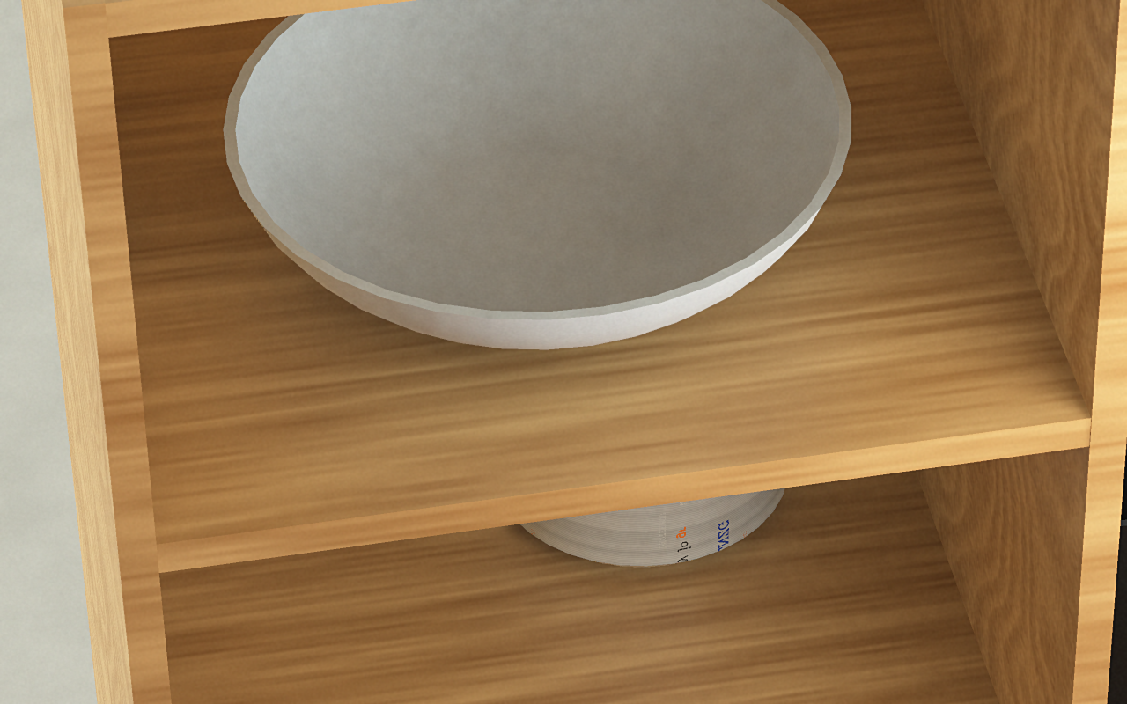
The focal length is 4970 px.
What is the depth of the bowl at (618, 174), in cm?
121.0
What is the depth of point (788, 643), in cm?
135.8
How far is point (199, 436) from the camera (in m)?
1.190
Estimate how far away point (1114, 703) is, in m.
1.778
